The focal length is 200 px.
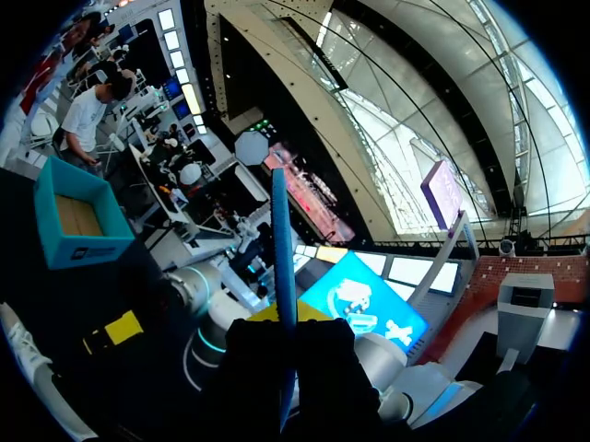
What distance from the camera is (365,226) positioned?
668.8cm

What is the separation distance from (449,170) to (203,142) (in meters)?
7.08

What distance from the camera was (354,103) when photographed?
4602 mm

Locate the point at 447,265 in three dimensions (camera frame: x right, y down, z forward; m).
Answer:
(2.388, 0.624, 2.286)

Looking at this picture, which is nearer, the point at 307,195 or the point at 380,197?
the point at 380,197

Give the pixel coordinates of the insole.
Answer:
(281, 230)

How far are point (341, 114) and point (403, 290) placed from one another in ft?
16.29

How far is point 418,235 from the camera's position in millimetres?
4577

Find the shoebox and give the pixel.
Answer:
[88, 245]

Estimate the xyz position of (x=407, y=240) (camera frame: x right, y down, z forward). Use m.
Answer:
(3.370, 0.452, 5.043)

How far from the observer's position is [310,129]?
565.4 cm

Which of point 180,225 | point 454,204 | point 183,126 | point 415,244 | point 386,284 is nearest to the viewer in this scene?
point 386,284

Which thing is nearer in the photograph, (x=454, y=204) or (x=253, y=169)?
(x=454, y=204)

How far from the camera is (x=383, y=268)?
3.71 metres

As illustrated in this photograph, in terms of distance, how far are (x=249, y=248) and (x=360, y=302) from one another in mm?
2432

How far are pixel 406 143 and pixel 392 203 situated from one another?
192.6cm

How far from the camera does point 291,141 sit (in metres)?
6.50

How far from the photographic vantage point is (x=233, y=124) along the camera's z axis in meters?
6.15

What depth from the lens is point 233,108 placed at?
6007 mm
